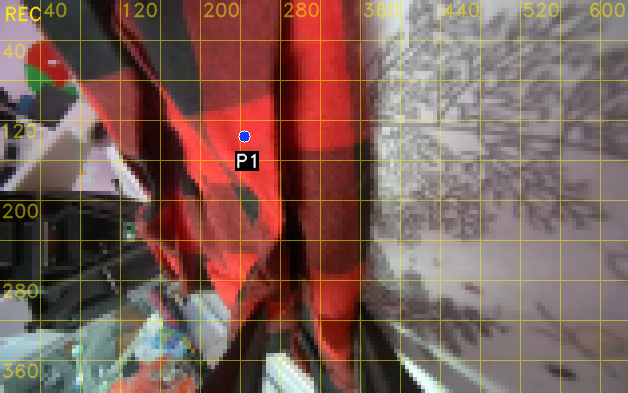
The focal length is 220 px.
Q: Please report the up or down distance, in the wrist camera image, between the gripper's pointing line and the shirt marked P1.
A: Up: 71mm
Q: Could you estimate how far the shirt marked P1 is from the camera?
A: 67mm
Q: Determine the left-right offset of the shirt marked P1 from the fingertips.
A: Left: 19mm
